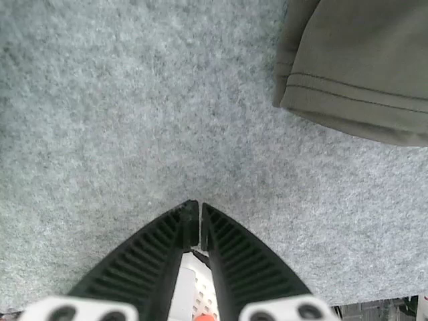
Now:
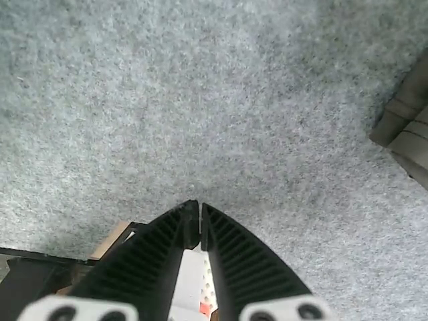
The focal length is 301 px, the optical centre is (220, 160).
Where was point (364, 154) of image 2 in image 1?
[284, 122]
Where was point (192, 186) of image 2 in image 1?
[150, 203]
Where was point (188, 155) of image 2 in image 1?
[133, 176]
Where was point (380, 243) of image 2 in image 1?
[350, 203]
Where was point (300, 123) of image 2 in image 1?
[213, 114]
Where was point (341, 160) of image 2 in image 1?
[266, 134]
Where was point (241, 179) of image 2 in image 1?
[188, 183]
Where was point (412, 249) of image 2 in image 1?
[387, 199]
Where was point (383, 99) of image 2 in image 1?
[273, 68]
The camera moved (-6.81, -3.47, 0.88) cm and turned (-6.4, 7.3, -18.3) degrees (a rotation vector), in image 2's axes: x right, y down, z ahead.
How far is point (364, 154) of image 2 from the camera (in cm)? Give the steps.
Same point in image 1: (284, 122)
Lens distortion: small
Corrected for the turn = (284, 122) rotated by (6.4, -7.3, 18.3) degrees = (260, 105)
Parallax in x = 260 - 364 = -104 px
Pixels from centre = 260 - 220 = 40 px
Depth = (focal length * move right - pixels from centre * move ahead) / parallax = (301 * (-6.81) - 40 * 0.88) / (-104) = (-2049.81 - 35.2) / (-104) = -2085.01 / (-104) = 20.0 cm
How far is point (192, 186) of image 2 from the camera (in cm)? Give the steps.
Same point in image 1: (150, 203)
Lens distortion: small
Corrected for the turn = (150, 203) rotated by (6.4, -7.3, 18.3) degrees = (104, 140)
Parallax in x = 104 - 192 = -88 px
Pixels from centre = 104 - 220 = -116 px
Depth = (focal length * move right - pixels from centre * move ahead) / parallax = (301 * (-6.81) - (-116) * 0.88) / (-88) = (-2049.81 - (-102.08)) / (-88) = -1947.73 / (-88) = 22.1 cm
